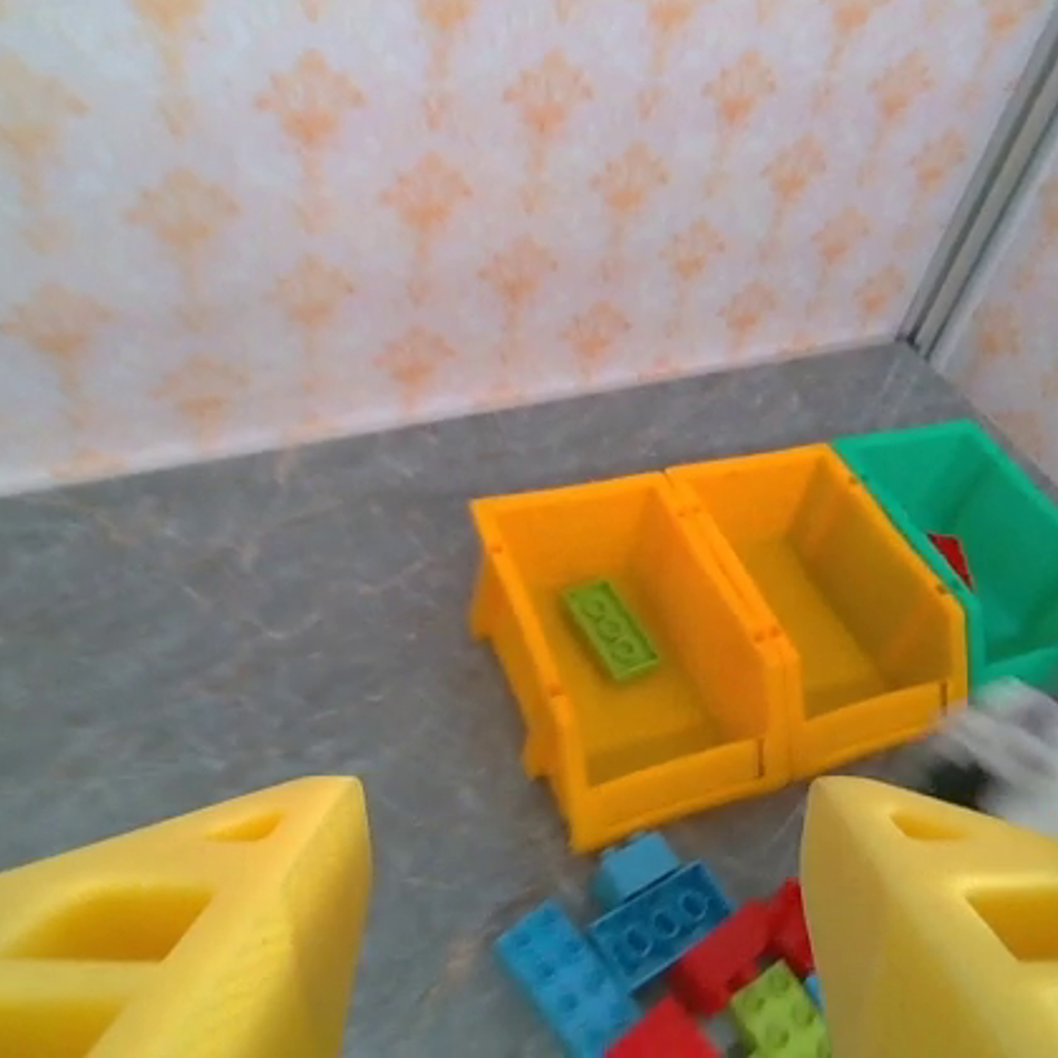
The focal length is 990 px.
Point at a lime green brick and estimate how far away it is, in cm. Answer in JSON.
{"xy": [598, 610], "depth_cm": 57.9}
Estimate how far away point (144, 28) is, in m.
0.471
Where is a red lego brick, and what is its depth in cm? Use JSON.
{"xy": [721, 963], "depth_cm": 42.9}
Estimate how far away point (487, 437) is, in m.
0.693
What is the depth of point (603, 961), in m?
0.437
